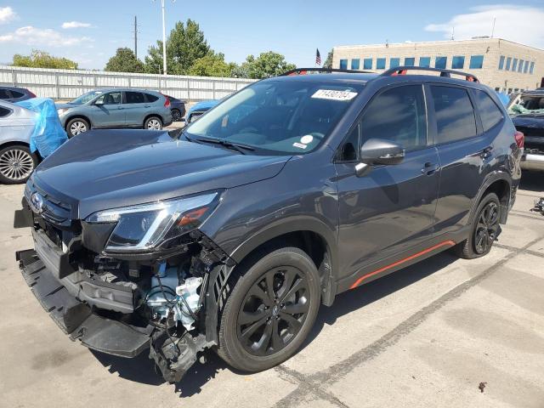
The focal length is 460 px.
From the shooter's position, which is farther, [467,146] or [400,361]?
[467,146]

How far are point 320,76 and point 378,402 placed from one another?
2536mm

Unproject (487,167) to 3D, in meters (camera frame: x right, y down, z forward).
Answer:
(2.10, -0.35, 4.48)

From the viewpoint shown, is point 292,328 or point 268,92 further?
point 268,92

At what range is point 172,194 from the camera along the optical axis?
239 cm

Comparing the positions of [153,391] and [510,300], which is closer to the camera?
[153,391]

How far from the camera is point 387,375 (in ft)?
9.73

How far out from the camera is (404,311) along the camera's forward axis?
12.6 feet

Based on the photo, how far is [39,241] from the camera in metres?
3.01

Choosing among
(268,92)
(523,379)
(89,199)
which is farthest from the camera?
(268,92)

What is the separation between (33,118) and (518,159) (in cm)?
786

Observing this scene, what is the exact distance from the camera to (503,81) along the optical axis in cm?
5969

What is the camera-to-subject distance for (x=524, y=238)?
235 inches

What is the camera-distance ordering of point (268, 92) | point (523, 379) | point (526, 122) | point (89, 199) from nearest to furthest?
point (89, 199)
point (523, 379)
point (268, 92)
point (526, 122)

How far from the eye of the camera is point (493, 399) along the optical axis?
2.79 m

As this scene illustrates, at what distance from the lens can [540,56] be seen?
7025cm

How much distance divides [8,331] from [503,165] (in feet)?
15.5

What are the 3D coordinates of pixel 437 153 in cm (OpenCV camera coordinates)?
(137, -42, 382)

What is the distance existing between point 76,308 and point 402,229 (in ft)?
7.72

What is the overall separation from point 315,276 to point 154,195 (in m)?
1.22

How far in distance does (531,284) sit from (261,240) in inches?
130

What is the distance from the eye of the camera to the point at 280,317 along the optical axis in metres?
2.92

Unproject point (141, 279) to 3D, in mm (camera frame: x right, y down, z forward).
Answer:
(-711, 410, 2510)
